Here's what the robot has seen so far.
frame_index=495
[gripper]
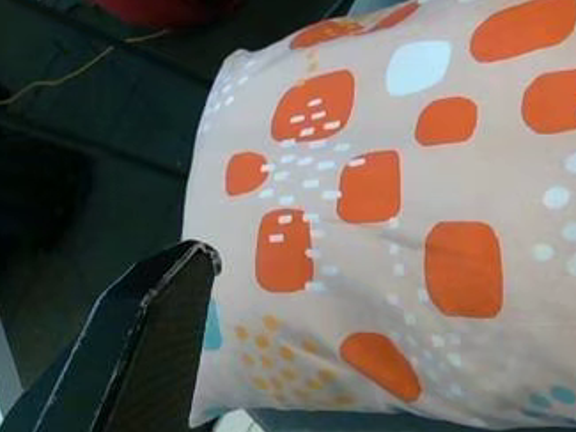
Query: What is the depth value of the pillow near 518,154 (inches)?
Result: Estimated at 17.8 inches.
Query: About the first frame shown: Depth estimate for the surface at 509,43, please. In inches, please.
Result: Somewhere near 19.4 inches.
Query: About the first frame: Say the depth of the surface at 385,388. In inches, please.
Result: Its depth is about 21.9 inches.
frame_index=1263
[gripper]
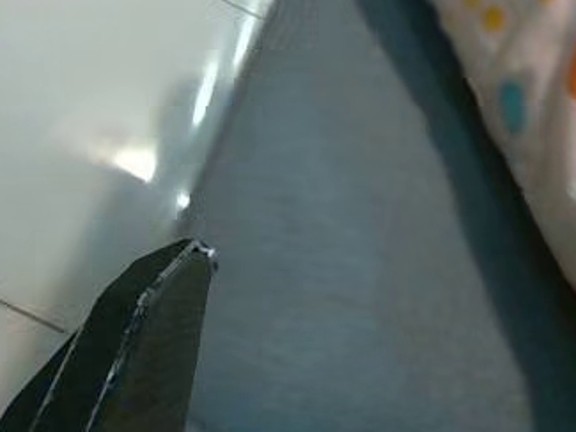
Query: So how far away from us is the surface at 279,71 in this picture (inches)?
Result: Approximately 21.1 inches.
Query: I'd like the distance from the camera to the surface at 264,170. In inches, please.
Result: Somewhere near 18.6 inches.
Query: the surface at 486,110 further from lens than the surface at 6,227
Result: no
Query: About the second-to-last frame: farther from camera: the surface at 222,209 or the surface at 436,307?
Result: It's the surface at 222,209.
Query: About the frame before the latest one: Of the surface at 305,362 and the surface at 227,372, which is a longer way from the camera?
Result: the surface at 227,372
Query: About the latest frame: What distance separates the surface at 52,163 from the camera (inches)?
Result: I'd say 36.5 inches.
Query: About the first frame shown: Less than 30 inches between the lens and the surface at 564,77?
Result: yes
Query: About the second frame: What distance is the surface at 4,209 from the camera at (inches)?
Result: The surface at 4,209 sits about 34.6 inches away.
